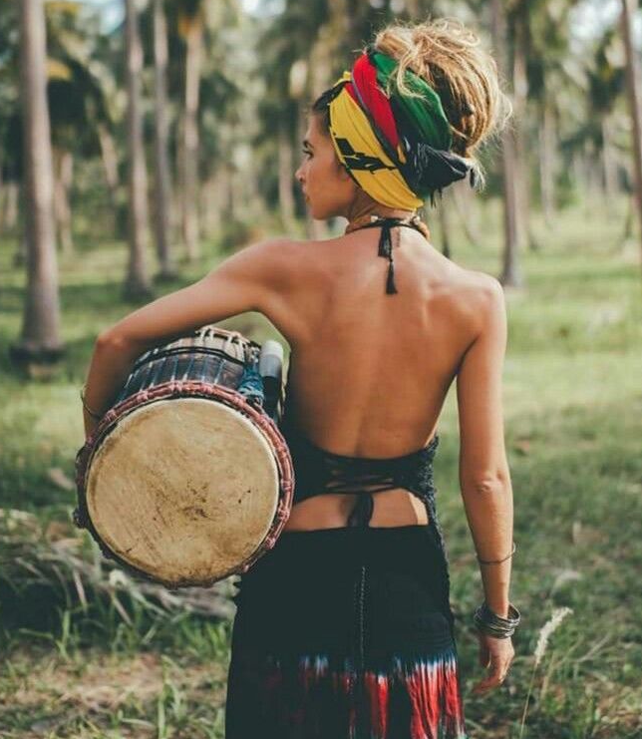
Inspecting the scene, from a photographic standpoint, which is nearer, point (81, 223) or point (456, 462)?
point (456, 462)

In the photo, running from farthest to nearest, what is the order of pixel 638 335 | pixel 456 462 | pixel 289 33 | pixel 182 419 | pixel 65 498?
1. pixel 289 33
2. pixel 638 335
3. pixel 456 462
4. pixel 65 498
5. pixel 182 419

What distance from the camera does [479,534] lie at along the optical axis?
6.57 feet

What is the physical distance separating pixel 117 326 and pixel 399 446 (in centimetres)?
59

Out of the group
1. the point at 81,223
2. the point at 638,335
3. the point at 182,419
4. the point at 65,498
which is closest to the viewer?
the point at 182,419

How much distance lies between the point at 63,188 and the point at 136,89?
51.5ft

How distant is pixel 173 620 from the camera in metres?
4.18

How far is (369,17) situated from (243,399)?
2483cm

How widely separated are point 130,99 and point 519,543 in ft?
44.1

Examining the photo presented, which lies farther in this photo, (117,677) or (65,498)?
(65,498)

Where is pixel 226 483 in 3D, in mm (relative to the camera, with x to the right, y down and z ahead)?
(-180, 218, 1910)

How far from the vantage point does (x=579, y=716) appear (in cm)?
346

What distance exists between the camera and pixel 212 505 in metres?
1.92

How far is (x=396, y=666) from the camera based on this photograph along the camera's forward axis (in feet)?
6.18

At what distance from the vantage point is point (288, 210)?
1455 inches

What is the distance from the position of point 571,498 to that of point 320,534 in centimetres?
443

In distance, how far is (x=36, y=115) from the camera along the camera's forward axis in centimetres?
1021

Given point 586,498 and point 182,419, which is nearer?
point 182,419

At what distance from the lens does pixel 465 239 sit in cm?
3544

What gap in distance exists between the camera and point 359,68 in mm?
1884

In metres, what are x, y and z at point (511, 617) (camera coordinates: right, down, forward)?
(0.40, 0.52, 2.09)

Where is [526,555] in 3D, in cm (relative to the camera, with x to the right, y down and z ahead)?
(107, 97, 519)

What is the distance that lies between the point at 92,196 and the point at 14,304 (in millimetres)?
29398
